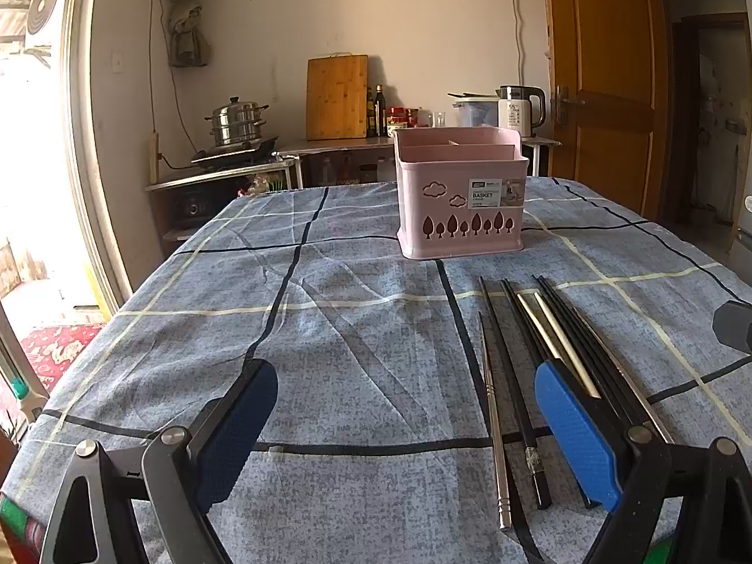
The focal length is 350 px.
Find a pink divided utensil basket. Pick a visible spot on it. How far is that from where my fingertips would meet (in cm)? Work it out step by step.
Where the fingertips would meet: pixel (406, 355), depth ≈ 13.1 cm
Pink divided utensil basket: pixel (460, 181), depth ≈ 36.7 cm
Ahead = object depth − fingertip depth = 36.7 − 13.1 = 23.6 cm
Right of the fingertips ≈ 5.8 cm
Down from the fingertips ≈ -12.5 cm
Straight-line distance = √(ahead² + right² + down²) = √(23.6² + 5.8² + (-12.5)²) = 27.3 cm
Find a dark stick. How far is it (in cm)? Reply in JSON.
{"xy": [532, 458], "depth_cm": 16.0}
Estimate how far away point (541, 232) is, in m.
0.452
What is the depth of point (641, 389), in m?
0.192
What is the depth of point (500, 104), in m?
1.337
